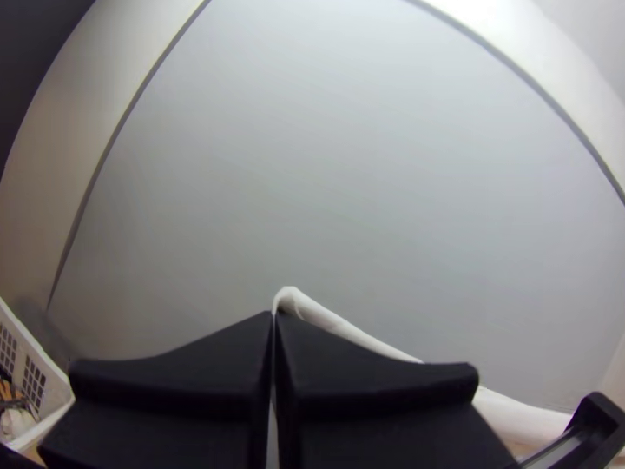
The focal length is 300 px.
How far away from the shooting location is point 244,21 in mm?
652

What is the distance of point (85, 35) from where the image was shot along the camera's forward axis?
659 mm

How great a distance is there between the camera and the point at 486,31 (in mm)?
606

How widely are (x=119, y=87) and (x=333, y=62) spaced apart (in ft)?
1.951

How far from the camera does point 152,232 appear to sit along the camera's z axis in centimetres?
65.0

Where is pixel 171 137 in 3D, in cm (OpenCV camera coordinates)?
(-33.9, -24.2, 64.9)

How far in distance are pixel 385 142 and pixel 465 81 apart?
29.4 centimetres

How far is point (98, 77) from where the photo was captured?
0.649 metres

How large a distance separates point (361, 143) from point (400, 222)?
19.1 cm

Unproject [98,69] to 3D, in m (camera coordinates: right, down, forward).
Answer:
(-0.644, -0.531, 0.650)

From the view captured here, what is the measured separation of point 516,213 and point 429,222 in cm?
25.0

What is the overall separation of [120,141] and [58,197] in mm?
273

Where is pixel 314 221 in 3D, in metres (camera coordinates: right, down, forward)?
(0.005, -0.027, 0.638)

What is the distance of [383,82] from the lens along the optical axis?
62.9cm

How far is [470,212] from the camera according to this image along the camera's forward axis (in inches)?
24.38

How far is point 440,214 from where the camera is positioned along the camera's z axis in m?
0.624

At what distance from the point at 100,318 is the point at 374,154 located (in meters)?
0.829

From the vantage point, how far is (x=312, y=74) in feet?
2.100
